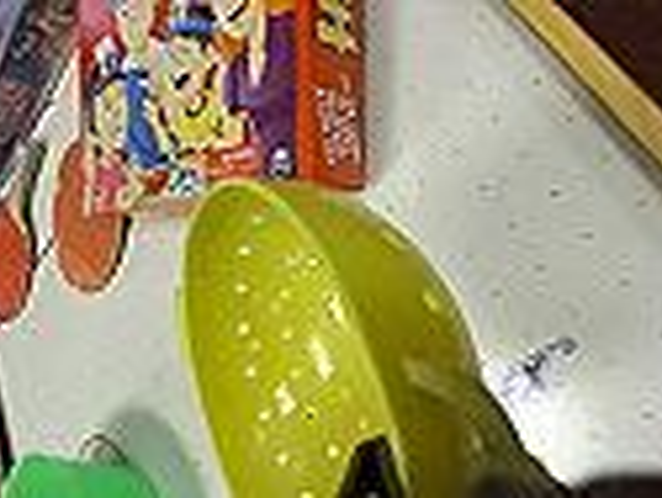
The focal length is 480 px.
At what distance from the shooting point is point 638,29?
2.707 ft

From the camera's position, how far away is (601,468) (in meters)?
0.21

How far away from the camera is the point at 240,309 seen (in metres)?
0.19

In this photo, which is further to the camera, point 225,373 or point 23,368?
point 23,368

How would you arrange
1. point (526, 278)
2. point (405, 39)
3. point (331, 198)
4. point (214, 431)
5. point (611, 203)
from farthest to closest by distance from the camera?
point (405, 39)
point (526, 278)
point (611, 203)
point (214, 431)
point (331, 198)

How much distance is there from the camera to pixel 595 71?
0.20 meters

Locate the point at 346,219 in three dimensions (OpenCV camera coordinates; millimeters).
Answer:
(4, -8, 127)

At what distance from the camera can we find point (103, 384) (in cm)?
51.8

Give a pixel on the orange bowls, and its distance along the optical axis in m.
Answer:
(87,241), 0.526 m

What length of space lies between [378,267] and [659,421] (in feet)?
0.54

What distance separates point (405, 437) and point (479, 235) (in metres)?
0.17

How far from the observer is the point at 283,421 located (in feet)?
0.60

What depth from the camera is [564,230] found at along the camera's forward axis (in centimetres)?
22.0

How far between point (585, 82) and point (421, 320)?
15.7 cm

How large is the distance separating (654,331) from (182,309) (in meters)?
0.20

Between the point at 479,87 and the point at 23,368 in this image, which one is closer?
the point at 479,87

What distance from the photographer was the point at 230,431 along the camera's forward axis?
0.599 feet

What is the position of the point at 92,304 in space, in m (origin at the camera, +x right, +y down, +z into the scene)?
(-0.257, 0.060, 0.533)
